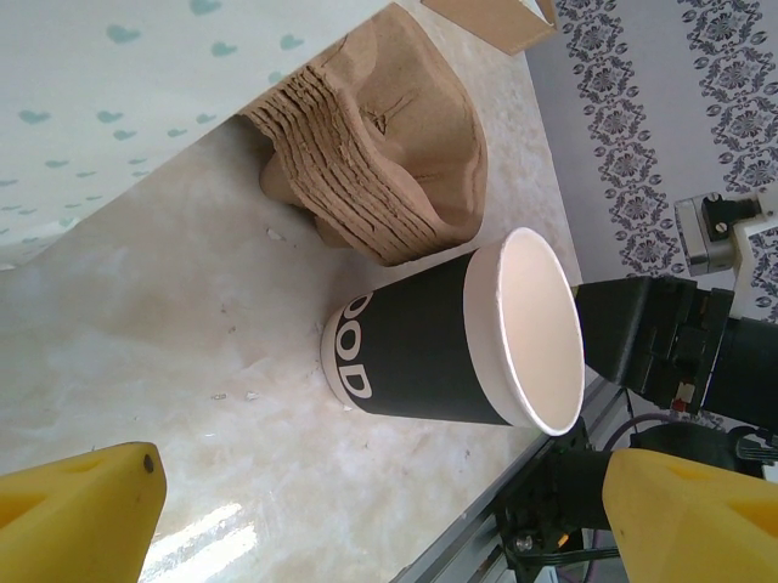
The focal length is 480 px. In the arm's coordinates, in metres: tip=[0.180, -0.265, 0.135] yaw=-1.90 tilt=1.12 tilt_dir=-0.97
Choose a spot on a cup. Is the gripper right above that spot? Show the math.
Cup: pixel (471, 340)
Going straight down, the gripper lands at: (114, 467)
Error right in the image: about 0.079 m
Error up in the image: about 0.046 m
Image right, in the arm's axes = (cos(yaw), sin(yaw)) = (cos(-1.90), sin(-1.90)) = (-0.323, -0.946)
Image up, in the arm's axes = (-sin(yaw), cos(yaw)) = (0.946, -0.323)
Move = error right * image right + error up * image up = 0.079 * (-0.323, -0.946) + 0.046 * (0.946, -0.323) = (0.018, -0.090) m
New position = tip + move = (0.180, -0.265) + (0.018, -0.090) = (0.198, -0.355) m
Distance to move = sqrt(0.018^2 + (-0.090)^2) = 0.092 m
Lined up (within 0.02 m)? 0.092 >= 0.02, so no
